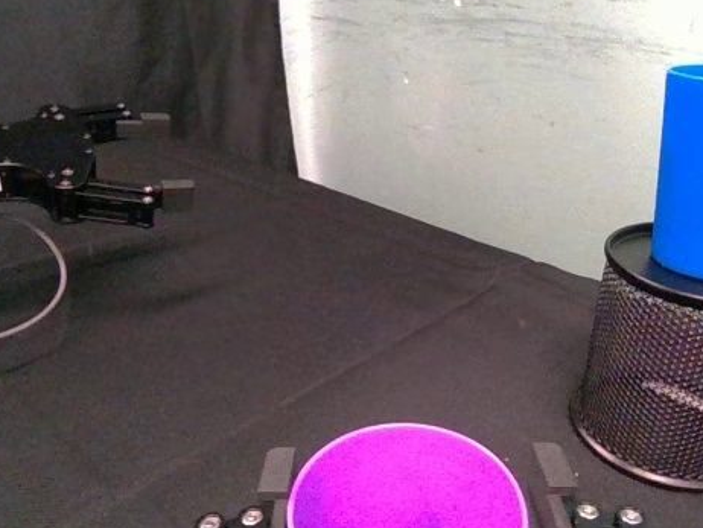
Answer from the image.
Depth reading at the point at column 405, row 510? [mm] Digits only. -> 168
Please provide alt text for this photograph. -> A robotic workspace covered in dark cloth, with grippers, a mesh container and brightly coloured objects.
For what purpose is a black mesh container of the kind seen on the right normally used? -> Holding pens or small items
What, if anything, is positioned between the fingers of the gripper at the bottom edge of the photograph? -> A round, bright magenta-purple object is between the gripper's fingers.
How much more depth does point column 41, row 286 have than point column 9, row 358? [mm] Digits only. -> 80
